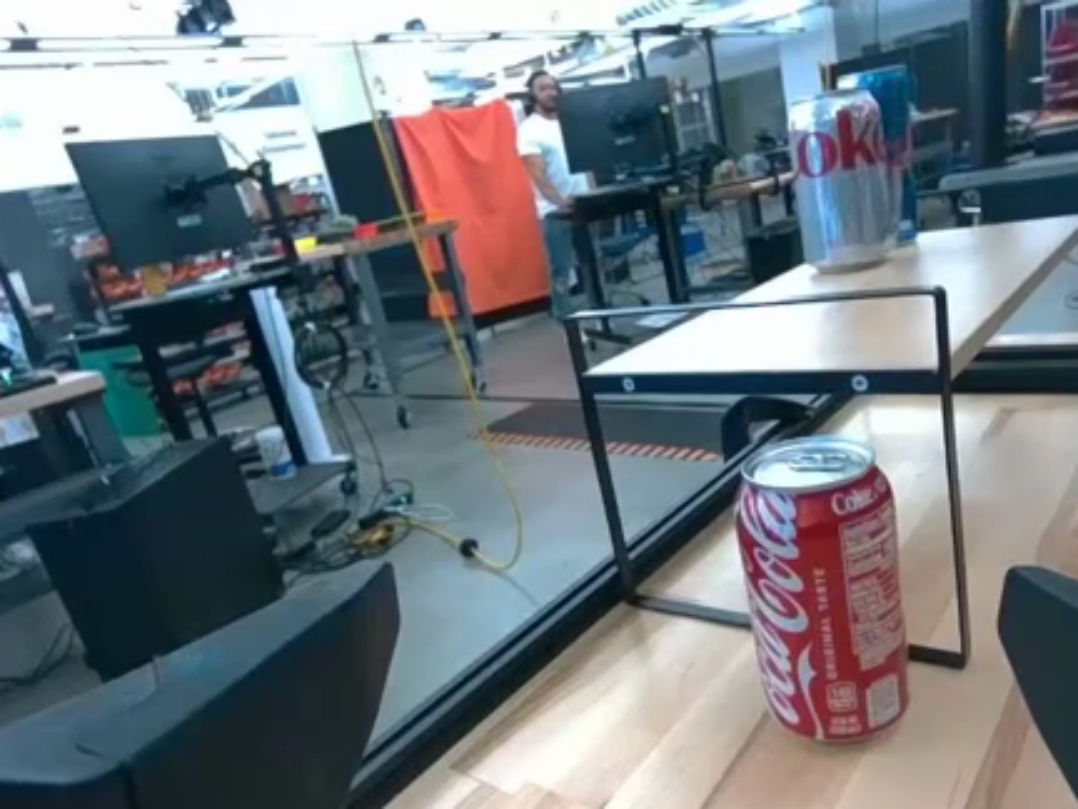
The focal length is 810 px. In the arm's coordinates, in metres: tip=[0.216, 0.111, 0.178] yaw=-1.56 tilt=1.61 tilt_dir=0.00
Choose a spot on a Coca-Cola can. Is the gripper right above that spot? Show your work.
Coca-Cola can: pixel (817, 533)
Spot straight below the gripper: below the image
Offset right in the image ≈ 0.047 m
Offset up in the image ≈ 0.188 m
Image right, in the arm's axes = (cos(yaw), sin(yaw)) = (cos(-1.56), sin(-1.56)) = (0.011, -1.000)
Image up, in the arm's axes = (-sin(yaw), cos(yaw)) = (1.000, 0.011)
Move = offset right × image right + offset up × image up = 0.047 × (0.011, -1.000) + 0.188 × (1.000, 0.011) = (0.189, -0.045) m
Target = tip + move = (0.216, 0.111) + (0.189, -0.045) = (0.405, 0.066) m
Distance to move = √(0.189² + (-0.045)²) = 0.194 m
Lined up (within 0.02 m)? 0.194 ≥ 0.02, so no
